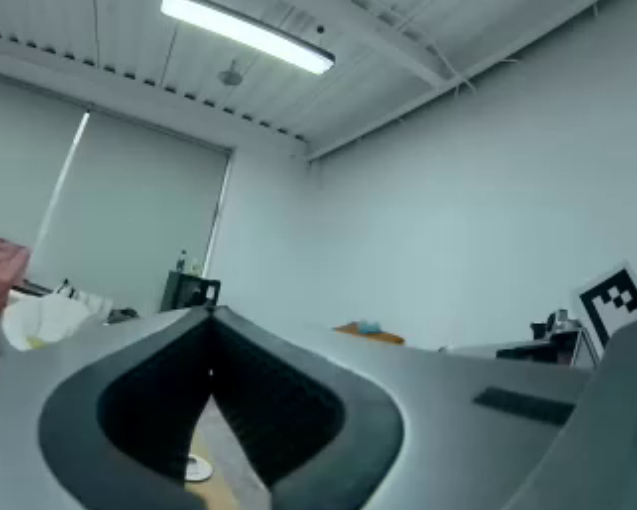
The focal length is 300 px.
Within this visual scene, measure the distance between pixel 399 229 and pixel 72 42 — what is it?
11.536 ft

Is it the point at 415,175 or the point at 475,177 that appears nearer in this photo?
the point at 475,177

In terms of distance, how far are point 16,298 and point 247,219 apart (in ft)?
8.029

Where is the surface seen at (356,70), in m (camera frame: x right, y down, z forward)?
(0.409, -1.500, 2.310)

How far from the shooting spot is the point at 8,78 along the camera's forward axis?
66.36 inches

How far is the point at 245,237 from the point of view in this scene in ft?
10.642

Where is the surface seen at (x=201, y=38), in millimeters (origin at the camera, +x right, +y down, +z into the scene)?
(-849, -1733, 1877)

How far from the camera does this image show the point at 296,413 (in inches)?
3.58

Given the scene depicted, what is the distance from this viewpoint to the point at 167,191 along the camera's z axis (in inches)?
113.58

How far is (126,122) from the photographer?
8.444 ft

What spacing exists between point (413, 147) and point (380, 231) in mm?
775

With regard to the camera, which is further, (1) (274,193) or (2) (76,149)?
(1) (274,193)

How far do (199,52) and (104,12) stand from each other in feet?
3.003

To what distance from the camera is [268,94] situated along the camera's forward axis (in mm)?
2689

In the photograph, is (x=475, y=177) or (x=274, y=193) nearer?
(x=475, y=177)

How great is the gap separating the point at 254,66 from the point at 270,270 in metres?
2.149

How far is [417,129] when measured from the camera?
259.1cm

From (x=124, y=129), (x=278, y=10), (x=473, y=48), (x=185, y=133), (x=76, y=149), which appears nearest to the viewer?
(x=278, y=10)

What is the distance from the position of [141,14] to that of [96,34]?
627 millimetres

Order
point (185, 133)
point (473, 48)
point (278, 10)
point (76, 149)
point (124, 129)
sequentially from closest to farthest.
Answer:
point (278, 10)
point (473, 48)
point (76, 149)
point (124, 129)
point (185, 133)

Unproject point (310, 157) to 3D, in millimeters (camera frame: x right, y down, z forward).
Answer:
(-58, -1170, 3640)

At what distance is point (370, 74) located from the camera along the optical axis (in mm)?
2358

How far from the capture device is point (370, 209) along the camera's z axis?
2.940 metres
